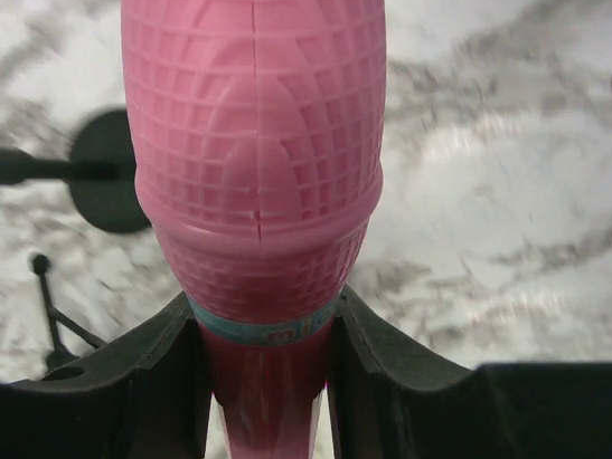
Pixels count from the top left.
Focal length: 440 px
Is the surface at 35,294 at a shallower depth than the sharp pink grid-textured microphone seen at 254,127?
a: No b: Yes
a
Depth to the surface at 22,193, please.
a: 0.195m b: 0.848m c: 0.407m
c
hey which is further back, the surface at 455,141 or the surface at 50,230
a: the surface at 50,230 b: the surface at 455,141
a
